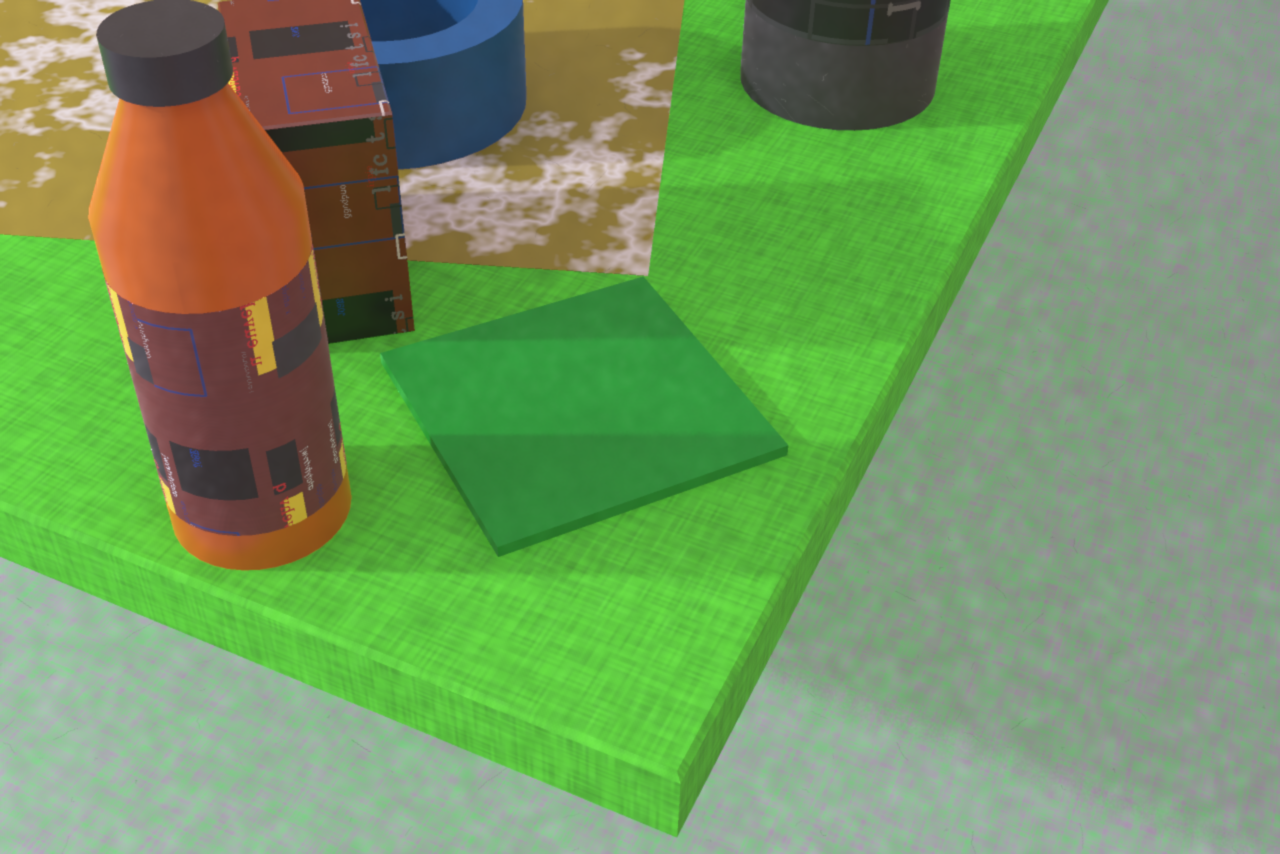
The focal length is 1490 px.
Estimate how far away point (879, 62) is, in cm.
62.3
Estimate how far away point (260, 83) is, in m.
0.486
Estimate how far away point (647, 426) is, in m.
0.492
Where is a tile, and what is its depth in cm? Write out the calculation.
Location: (577, 412)
Edges: (437, 455), (713, 358)
Size in the image = √((713 - 437)² + (455 - 358)²) = 293 px
Physical size ≈ 10.3 cm
Distance from the camera = focal length · physical size / size in the image = 1490 · 10.3 / 293 = 52.4 cm
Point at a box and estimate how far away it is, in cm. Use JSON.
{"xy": [332, 149], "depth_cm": 47.7}
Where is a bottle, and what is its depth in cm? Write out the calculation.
Location: (216, 296)
Edges: (113, 309), (314, 256)
Size in the image = √((314 - 113)² + (309 - 256)²) = 208 px
Physical size ≈ 5.4 cm
Distance from the camera = focal length · physical size / size in the image = 1490 · 5.4 / 208 = 38.7 cm
